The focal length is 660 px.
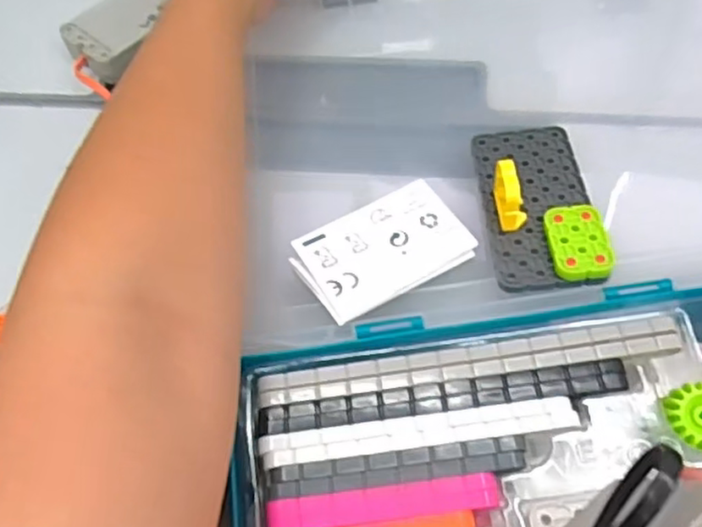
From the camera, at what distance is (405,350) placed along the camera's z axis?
0.28 metres

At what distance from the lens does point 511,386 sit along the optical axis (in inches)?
10.46

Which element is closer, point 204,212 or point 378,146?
point 204,212

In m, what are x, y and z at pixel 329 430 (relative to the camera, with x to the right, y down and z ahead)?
(-0.008, 0.066, 0.262)

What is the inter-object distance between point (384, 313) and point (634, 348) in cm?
10.5

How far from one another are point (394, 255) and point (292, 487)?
0.11 m

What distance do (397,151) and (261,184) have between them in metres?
0.08

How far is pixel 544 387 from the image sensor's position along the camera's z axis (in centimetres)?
26.5

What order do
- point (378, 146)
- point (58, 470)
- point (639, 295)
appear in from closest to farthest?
point (58, 470)
point (639, 295)
point (378, 146)

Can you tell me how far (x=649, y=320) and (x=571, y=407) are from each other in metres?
0.05

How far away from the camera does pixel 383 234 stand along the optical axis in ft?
1.03

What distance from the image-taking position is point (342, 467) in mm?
255

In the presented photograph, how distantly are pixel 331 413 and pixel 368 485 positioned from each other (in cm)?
3.1

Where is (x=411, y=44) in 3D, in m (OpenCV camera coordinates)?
(0.040, -0.143, 0.433)

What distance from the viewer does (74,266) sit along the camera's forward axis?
22.1 cm

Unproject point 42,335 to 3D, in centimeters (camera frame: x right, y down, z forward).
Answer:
(-9.4, 2.2, 20.3)

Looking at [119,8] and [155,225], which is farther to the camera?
[119,8]

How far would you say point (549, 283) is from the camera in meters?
0.29

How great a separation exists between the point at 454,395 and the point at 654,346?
0.278ft

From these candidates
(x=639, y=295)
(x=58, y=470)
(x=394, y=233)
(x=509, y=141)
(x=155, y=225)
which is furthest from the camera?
(x=509, y=141)

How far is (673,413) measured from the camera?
26.0 cm

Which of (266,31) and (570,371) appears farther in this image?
(266,31)

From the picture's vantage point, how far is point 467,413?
0.26m
